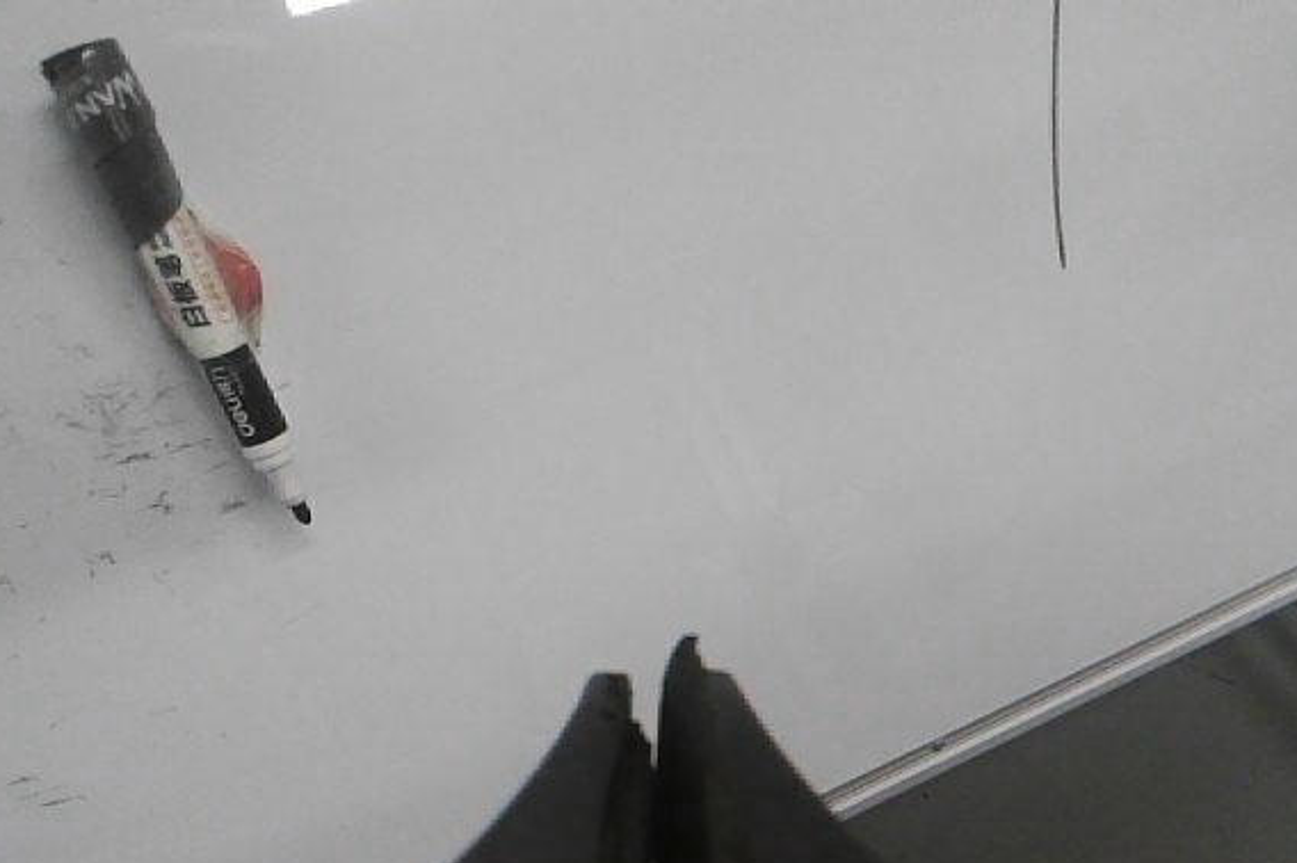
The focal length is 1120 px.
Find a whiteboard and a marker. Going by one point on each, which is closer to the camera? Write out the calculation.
Whiteboard: at (677, 320), depth ~ 37.9 cm
Marker: at (195, 268), depth ~ 30.1 cm
Comparison: 30.1 < 37.9
Closer: marker
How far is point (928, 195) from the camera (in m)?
0.394
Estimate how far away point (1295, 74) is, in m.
0.424
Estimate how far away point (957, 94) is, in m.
0.385
